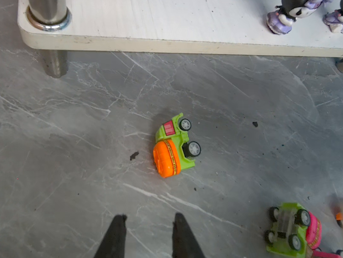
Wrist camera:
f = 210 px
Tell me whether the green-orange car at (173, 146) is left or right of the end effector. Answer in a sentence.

With the gripper as reference, the green-orange car at (173, 146) sits to the right.

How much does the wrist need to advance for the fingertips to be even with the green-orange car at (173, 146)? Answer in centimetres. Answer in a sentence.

The approach depth from the fingertips to the green-orange car at (173, 146) is about 9.2 centimetres.

